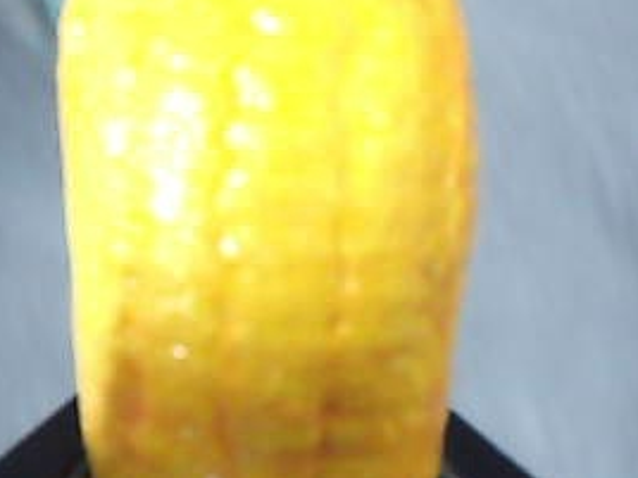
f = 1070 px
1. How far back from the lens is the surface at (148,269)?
9.1 centimeters
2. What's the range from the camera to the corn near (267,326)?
9.1 centimeters
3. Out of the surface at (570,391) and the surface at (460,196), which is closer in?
The surface at (460,196)
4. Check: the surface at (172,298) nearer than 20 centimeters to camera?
Yes
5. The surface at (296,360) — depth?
9.2 centimeters
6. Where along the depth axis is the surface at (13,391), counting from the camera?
34.3 centimeters
